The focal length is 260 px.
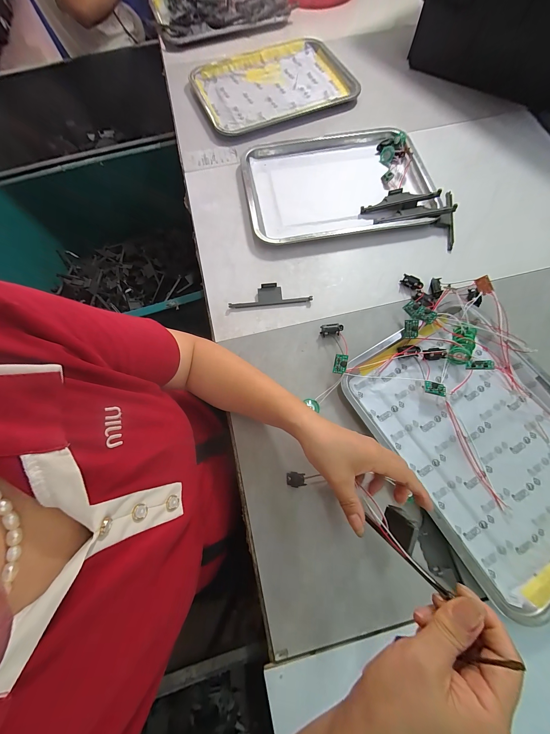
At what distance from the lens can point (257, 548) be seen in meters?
0.327

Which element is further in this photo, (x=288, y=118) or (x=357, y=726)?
(x=288, y=118)

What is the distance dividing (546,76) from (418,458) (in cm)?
84.8

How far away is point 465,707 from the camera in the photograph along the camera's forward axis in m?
0.161

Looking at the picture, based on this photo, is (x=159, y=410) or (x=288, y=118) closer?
(x=159, y=410)

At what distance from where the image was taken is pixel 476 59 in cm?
58.5

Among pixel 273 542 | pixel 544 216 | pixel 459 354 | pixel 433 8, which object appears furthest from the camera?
pixel 433 8

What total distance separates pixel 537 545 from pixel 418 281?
0.386 m

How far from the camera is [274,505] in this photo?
340mm

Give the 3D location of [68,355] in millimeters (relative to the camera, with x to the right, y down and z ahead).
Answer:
(-151, -8, 189)

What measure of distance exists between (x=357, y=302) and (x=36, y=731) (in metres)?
0.498

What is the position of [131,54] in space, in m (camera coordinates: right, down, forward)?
(-0.477, -1.043, 0.863)

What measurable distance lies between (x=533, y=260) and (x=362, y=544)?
0.553 metres

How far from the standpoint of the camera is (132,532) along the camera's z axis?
21.9cm

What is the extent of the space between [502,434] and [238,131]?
78.4 cm

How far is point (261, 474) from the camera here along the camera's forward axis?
0.351m

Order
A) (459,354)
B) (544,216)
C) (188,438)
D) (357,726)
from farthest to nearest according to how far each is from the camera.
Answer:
1. (544,216)
2. (459,354)
3. (188,438)
4. (357,726)

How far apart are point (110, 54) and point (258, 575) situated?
5.005ft

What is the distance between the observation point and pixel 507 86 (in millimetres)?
594

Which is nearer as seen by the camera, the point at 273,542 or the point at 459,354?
the point at 273,542

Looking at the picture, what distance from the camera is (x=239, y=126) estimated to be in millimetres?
588

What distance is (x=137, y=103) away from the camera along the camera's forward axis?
91.5cm

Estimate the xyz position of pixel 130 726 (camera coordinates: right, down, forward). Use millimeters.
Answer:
(-98, 244, 176)
